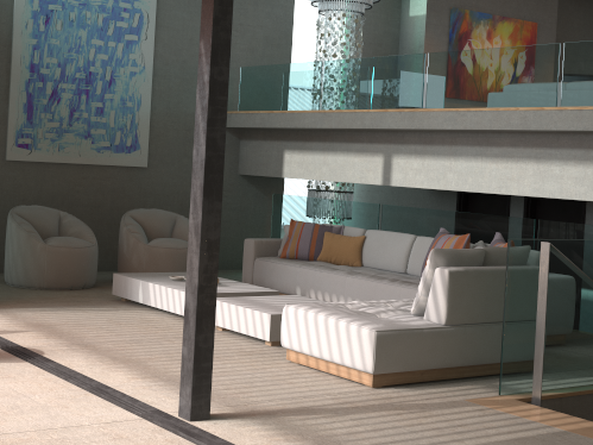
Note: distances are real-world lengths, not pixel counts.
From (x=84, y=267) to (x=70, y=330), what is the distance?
2440mm

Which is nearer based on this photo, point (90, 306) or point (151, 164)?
point (90, 306)

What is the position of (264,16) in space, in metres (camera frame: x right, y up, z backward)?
(-0.41, 2.62, -13.23)

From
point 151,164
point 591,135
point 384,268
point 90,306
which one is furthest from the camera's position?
point 151,164

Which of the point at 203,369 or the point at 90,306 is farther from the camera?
the point at 90,306

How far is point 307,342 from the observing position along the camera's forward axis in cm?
706

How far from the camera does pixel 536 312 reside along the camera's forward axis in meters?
6.77

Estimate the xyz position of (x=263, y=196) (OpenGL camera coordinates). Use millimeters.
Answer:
(-426, 330, -13434)

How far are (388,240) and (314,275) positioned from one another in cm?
85

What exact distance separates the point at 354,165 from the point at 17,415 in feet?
21.0

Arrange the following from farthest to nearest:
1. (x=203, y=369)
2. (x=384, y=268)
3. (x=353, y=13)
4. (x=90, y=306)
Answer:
(x=353, y=13) > (x=384, y=268) > (x=90, y=306) > (x=203, y=369)

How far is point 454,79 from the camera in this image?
1000cm

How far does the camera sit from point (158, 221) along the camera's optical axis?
11.4 m

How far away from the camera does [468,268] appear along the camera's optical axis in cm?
699

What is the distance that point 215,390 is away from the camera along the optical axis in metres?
6.28

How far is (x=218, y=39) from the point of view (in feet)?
17.8

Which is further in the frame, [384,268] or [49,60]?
[49,60]

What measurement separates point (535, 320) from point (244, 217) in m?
6.91

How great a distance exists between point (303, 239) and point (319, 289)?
949 millimetres

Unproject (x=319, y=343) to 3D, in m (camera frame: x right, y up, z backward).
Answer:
(0.15, -0.79, -6.95)

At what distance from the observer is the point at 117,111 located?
12.1 m

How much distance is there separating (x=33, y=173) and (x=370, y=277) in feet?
14.3

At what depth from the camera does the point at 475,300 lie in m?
7.01
